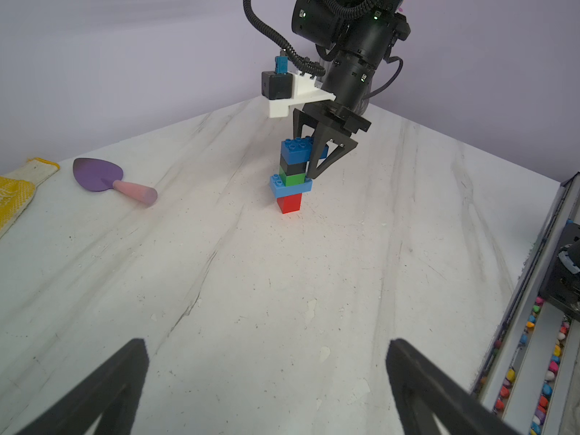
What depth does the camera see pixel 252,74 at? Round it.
0.73 metres

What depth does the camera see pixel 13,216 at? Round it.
0.36 metres

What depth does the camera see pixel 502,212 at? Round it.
0.49 metres

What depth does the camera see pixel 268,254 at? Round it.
0.37 metres

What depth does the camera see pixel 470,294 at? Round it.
0.36 metres

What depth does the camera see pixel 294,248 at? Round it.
0.38 metres

